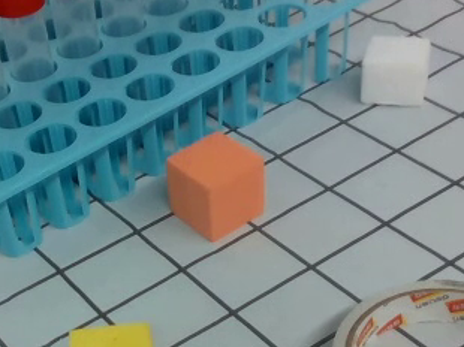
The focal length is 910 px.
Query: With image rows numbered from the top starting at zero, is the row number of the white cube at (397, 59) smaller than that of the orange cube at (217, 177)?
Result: yes
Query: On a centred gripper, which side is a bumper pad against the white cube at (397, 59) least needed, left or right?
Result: left
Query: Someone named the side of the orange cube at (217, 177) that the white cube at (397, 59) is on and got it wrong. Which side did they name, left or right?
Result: left
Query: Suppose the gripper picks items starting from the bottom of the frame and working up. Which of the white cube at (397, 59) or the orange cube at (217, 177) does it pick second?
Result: the white cube
